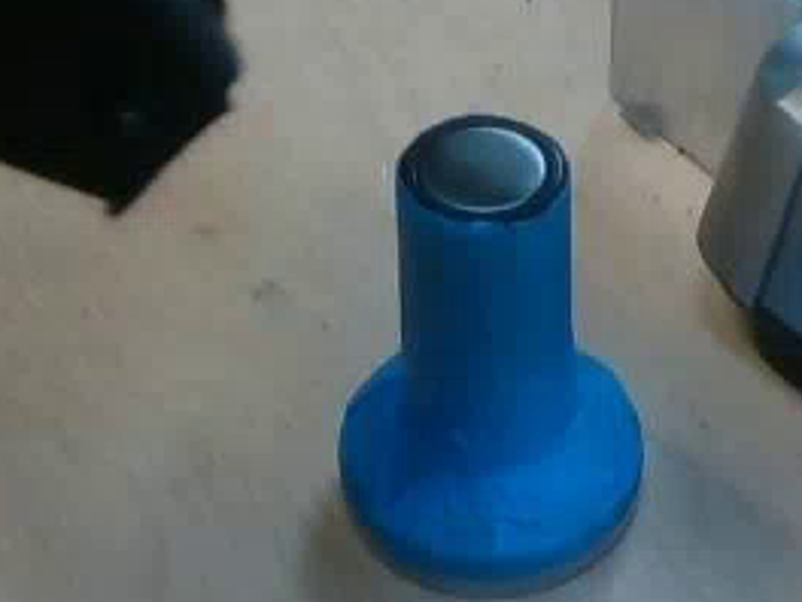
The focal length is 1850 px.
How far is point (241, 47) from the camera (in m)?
0.40
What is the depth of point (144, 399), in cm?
33.0
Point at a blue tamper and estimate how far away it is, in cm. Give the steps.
Location: (490, 415)
Endpoints: (490, 117), (490, 591)
Apparent size = 591 − 117 = 474 px
Actual size ≈ 7.5 cm
Depth = focal length × actual size / apparent size = 1850 × 7.5 / 474 = 29.3 cm
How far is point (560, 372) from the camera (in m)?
0.29
